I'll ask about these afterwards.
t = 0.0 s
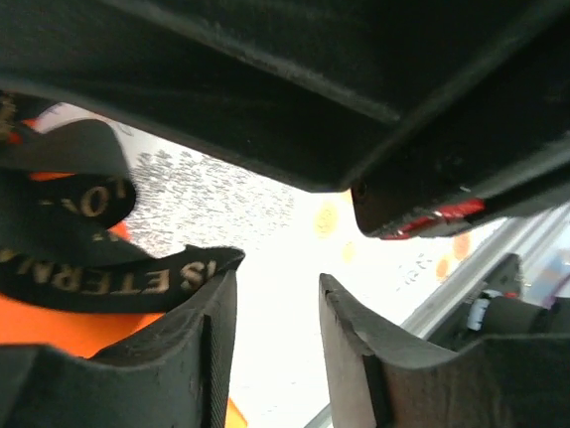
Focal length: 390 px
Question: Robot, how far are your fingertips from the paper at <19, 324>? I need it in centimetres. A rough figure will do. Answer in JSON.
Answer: {"result_cm": 9}

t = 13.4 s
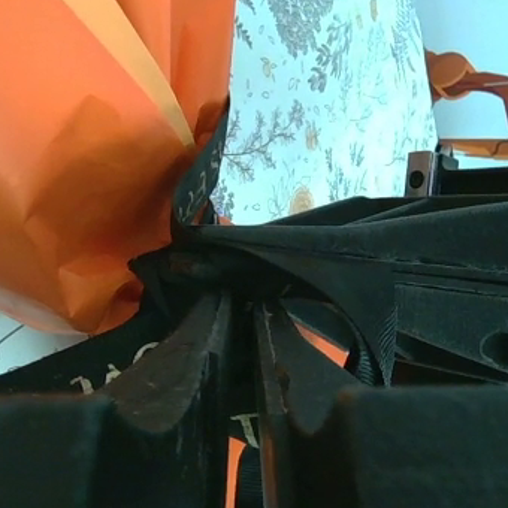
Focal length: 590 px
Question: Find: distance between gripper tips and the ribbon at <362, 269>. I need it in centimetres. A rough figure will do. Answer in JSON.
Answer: {"result_cm": 3}

